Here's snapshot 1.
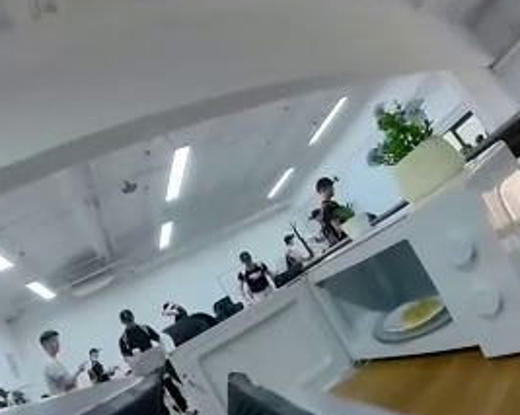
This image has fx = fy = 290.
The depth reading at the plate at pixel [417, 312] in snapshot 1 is 22.5 inches.
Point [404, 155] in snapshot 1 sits 20.9 inches from the camera.
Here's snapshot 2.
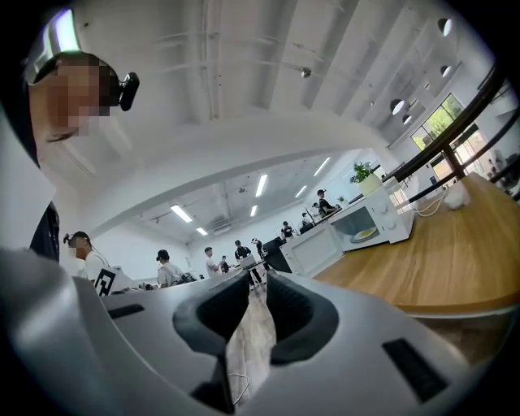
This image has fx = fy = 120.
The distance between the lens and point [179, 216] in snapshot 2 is 121.7 inches.
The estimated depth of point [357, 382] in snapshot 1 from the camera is 22.2 inches.
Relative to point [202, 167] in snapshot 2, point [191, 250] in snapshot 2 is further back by 133.2 inches.
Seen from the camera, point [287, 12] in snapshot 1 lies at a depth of 104.0 inches.
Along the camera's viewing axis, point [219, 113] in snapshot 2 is 71.7 inches out.
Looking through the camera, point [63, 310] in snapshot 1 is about 167.1 inches away.
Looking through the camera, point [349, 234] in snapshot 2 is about 28.4 inches away.
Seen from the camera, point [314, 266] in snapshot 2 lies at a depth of 25.6 inches.
